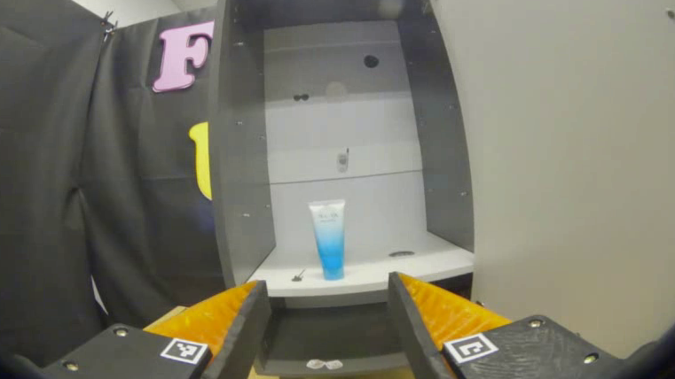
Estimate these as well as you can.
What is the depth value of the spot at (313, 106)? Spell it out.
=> sixty-nine centimetres
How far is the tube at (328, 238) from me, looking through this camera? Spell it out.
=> forty-three centimetres
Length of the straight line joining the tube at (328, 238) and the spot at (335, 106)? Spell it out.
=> forty-two centimetres
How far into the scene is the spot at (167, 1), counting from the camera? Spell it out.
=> one hundred seventy-six centimetres
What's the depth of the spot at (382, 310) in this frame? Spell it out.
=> sixty-seven centimetres
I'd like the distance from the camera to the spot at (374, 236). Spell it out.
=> seventy-one centimetres
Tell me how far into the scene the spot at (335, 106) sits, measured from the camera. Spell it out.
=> sixty-nine centimetres
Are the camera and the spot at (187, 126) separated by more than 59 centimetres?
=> yes
